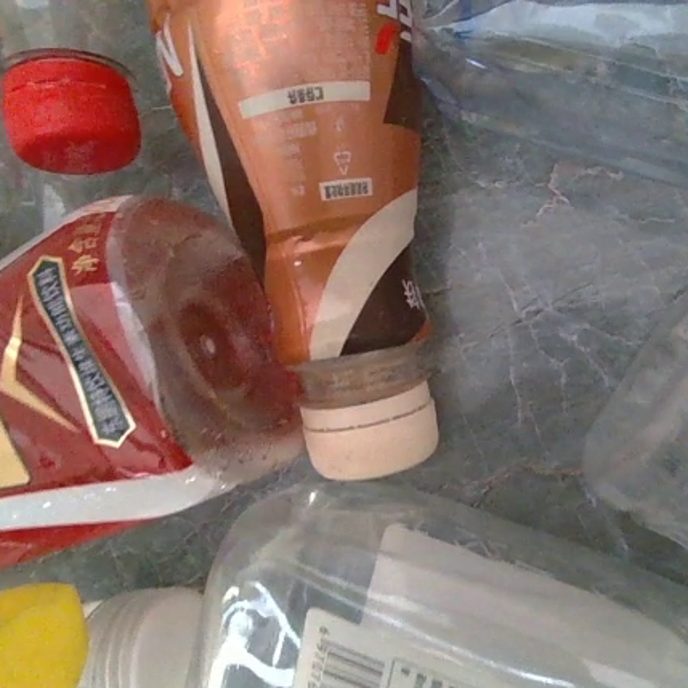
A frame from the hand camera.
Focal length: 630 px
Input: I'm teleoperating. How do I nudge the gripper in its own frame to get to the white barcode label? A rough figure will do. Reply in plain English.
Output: That's 1 inch right, 1 inch down and 0 inches forward.
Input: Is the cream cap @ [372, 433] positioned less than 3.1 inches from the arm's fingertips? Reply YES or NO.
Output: YES
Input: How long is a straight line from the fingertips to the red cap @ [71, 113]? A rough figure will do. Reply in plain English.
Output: About 5 inches.
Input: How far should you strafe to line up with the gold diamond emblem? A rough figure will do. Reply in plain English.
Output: My estimate is 3 inches left.
